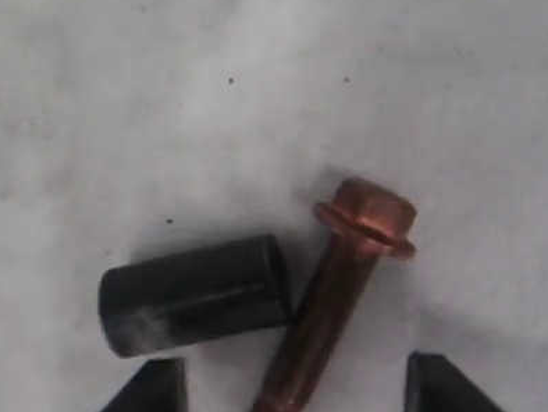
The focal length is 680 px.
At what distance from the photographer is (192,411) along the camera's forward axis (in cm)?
14.8

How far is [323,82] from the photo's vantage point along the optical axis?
0.471 feet

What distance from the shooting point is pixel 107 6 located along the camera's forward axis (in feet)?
0.486

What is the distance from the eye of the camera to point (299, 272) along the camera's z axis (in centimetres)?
14.4

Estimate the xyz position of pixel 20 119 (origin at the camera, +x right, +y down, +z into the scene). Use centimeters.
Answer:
(-5.5, -1.9, 15.0)

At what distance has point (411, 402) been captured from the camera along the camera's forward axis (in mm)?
110

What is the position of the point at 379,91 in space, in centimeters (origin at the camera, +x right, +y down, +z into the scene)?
(2.2, -2.4, 14.2)

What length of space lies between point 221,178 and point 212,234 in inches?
0.47

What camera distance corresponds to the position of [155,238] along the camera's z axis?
0.148 meters

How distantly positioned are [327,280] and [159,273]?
3.4 cm

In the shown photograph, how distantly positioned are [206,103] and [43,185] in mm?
40

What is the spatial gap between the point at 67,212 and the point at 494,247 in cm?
9.1

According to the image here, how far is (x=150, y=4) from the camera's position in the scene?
0.147 meters

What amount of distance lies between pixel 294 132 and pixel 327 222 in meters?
0.023

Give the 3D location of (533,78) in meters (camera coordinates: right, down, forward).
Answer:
(0.053, -0.026, 0.139)

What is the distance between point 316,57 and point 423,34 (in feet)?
0.073

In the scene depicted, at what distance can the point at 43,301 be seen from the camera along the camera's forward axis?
0.151m

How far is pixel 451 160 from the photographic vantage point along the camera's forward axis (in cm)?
14.1
